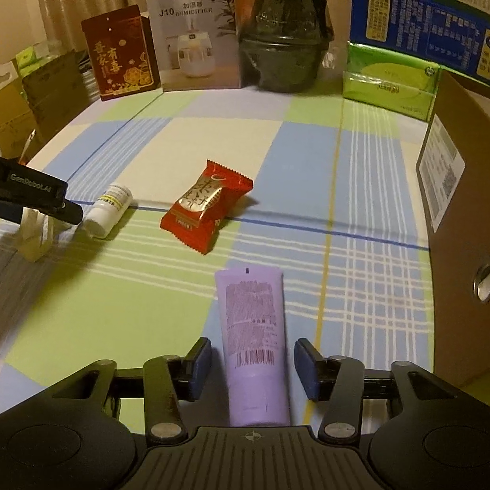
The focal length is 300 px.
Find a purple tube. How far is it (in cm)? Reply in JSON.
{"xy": [249, 293], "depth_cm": 15.3}
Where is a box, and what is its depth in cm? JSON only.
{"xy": [382, 77], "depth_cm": 30.8}
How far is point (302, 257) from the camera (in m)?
0.205
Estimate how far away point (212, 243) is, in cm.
21.6
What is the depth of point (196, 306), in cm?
18.6
